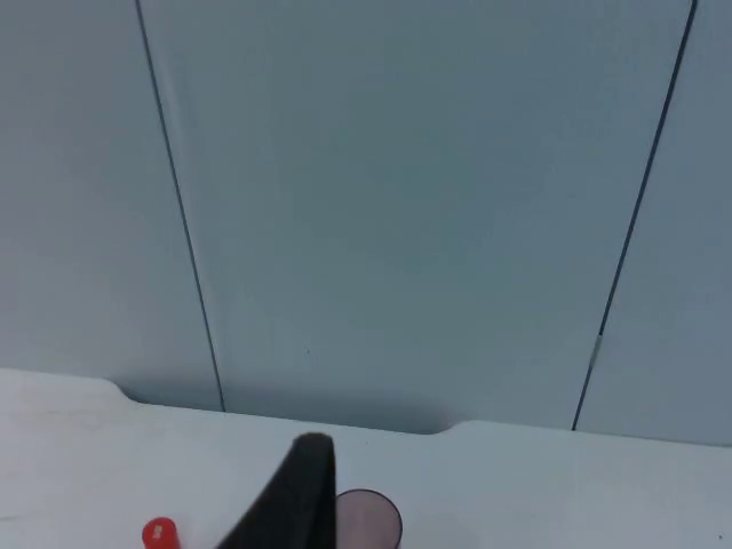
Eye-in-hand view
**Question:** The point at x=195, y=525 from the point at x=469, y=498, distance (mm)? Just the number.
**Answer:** 276

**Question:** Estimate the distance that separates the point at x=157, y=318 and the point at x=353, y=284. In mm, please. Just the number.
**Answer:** 235

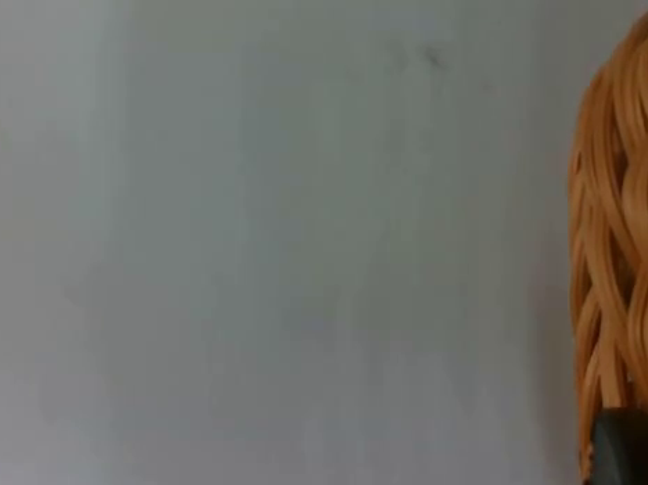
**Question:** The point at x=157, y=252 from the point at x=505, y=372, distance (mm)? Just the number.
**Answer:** 99

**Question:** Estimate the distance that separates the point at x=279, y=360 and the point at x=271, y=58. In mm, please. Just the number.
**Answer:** 77

